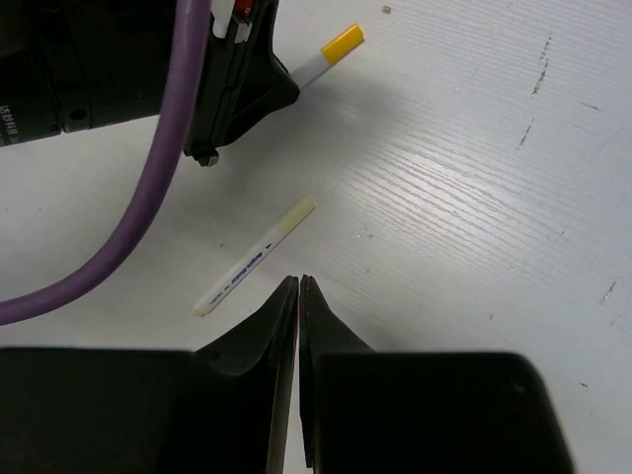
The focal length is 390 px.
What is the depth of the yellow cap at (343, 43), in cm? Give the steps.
True span: about 3.0 cm
Endpoints: (326, 58), (360, 30)
Span in pixels = sqrt((360 - 326)^2 + (58 - 30)^2) = 44 px
Distance from the camera = focal length * true span / span in pixels = 390 * 3.0 / 44 = 26.6 cm
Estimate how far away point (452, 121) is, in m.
0.249
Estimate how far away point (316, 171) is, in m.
0.274
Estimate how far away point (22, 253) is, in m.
0.353
